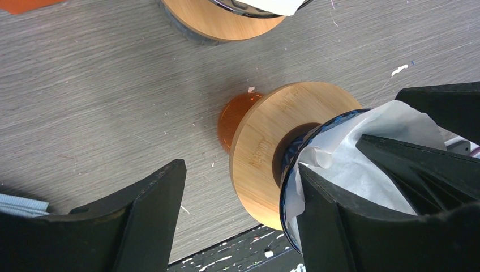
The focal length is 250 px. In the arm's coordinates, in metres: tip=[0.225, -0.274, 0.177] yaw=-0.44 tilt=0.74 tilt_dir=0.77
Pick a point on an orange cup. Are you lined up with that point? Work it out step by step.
Orange cup: pixel (232, 119)
Where the gripper would land, going straight down: (226, 157)
Offset right in the image ≈ 0.041 m
Offset up in the image ≈ 0.011 m
Image right, in the arm's axes = (cos(yaw), sin(yaw)) = (cos(-0.44), sin(-0.44)) = (0.905, -0.426)
Image up, in the arm's axes = (-sin(yaw), cos(yaw)) = (0.426, 0.905)
Move = offset right * image right + offset up * image up = 0.041 * (0.905, -0.426) + 0.011 * (0.426, 0.905) = (0.042, -0.008) m
New position = tip + move = (0.225, -0.274) + (0.042, -0.008) = (0.267, -0.282) m
Distance to move = sqrt(0.042^2 + (-0.008)^2) = 0.043 m
Lined up (within 0.02 m)? 0.043 >= 0.02, so no
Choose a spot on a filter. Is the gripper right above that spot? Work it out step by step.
Filter: pixel (393, 122)
Where the gripper would land, going straight down: (226, 157)
Offset right in the image ≈ 0.079 m
Offset up in the image ≈ 0.029 m
Image right, in the arm's axes = (cos(yaw), sin(yaw)) = (cos(-0.44), sin(-0.44)) = (0.905, -0.426)
Image up, in the arm's axes = (-sin(yaw), cos(yaw)) = (0.426, 0.905)
Move = offset right * image right + offset up * image up = 0.079 * (0.905, -0.426) + 0.029 * (0.426, 0.905) = (0.084, -0.007) m
New position = tip + move = (0.225, -0.274) + (0.084, -0.007) = (0.309, -0.281) m
Distance to move = sqrt(0.084^2 + (-0.007)^2) = 0.084 m
Lined up (within 0.02 m)? 0.084 >= 0.02, so no
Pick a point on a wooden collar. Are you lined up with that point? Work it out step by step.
Wooden collar: pixel (294, 130)
Where the gripper would land, going straight down: (226, 157)
Offset right in the image ≈ 0.050 m
Offset up in the image ≈ 0.017 m
Image right, in the arm's axes = (cos(yaw), sin(yaw)) = (cos(-0.44), sin(-0.44)) = (0.905, -0.426)
Image up, in the arm's axes = (-sin(yaw), cos(yaw)) = (0.426, 0.905)
Move = offset right * image right + offset up * image up = 0.050 * (0.905, -0.426) + 0.017 * (0.426, 0.905) = (0.052, -0.006) m
New position = tip + move = (0.225, -0.274) + (0.052, -0.006) = (0.277, -0.280) m
Distance to move = sqrt(0.052^2 + (-0.006)^2) = 0.052 m
Lined up (within 0.02 m)? 0.052 >= 0.02, so no
